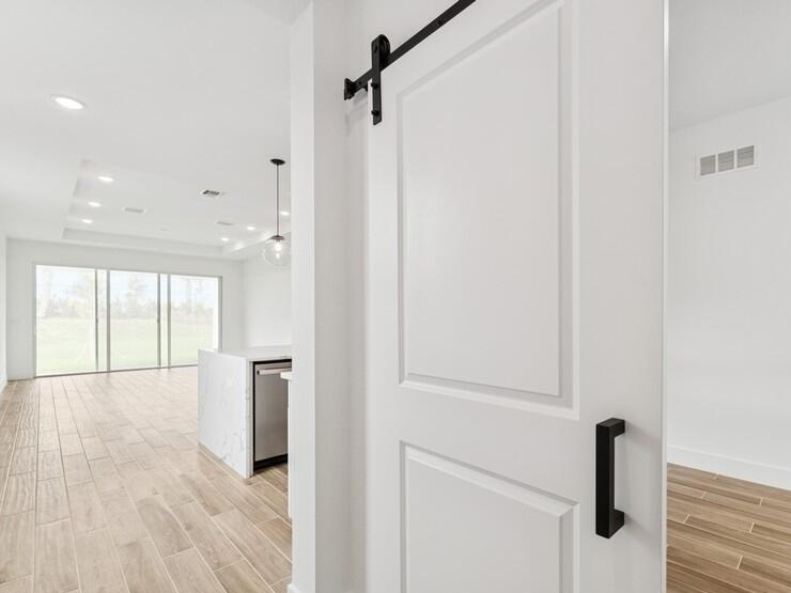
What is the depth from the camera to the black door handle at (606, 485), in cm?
73.7
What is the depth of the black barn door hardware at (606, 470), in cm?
73.7
